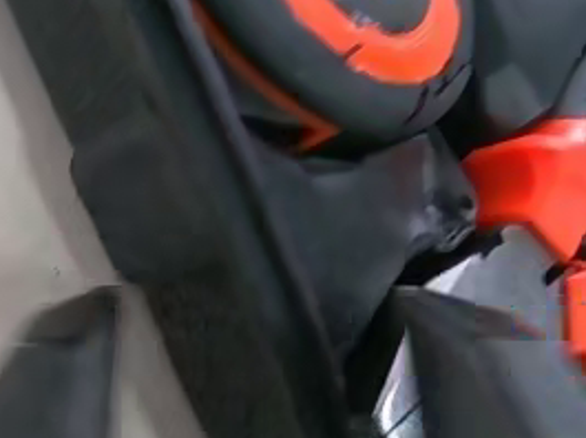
Q: Point (175, 313): more than 8 centimeters from the lens or not? Return a boolean.
A: True
Q: Distance of point (100, 111) from camera < 6 centimeters? Return a boolean.
A: False
Q: Would you say point (233, 21) sits under 19 centimeters away from the camera? Return a boolean.
A: True
Q: distance camera point (396, 82)
Give it in centimeters. Digits only.
A: 12.2
Q: Is it the case that point (496, 43) is closer to the camera than point (3, 51)? Return a boolean.
A: False
Q: What is the distance between the camera and point (111, 58), in centimeters? Digits only.
A: 10.4
